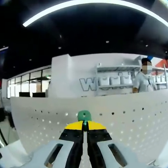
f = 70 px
I'd like to know which is nearer the camera: the spot at pixel x=84, y=113 or the spot at pixel x=90, y=91. Answer in a sentence.
Answer:
Between the spot at pixel x=84, y=113 and the spot at pixel x=90, y=91, the one closer to the camera is the spot at pixel x=84, y=113.
Given 6cm, is the green hook at pixel x=84, y=115 nearer the camera than that? True or false?
Answer:
false
Which of the spot at pixel x=115, y=48 and the spot at pixel x=138, y=63 is at the front, depth-wise? Answer in a sentence.
Answer:
In the comparison between the spot at pixel x=115, y=48 and the spot at pixel x=138, y=63, the closer to the camera is the spot at pixel x=138, y=63.
What depth does the camera see the spot at pixel x=75, y=73 at? Answer in a sentence.
Answer:
The spot at pixel x=75, y=73 sits 280cm from the camera.
How far back from the lens is the spot at pixel x=73, y=65? Answer in a sentence.
Answer:
The depth of the spot at pixel x=73, y=65 is 285cm.
What distance is the spot at pixel x=130, y=73 from the camera at? Answer in a sentence.
Answer:
The distance from the camera to the spot at pixel x=130, y=73 is 244cm.
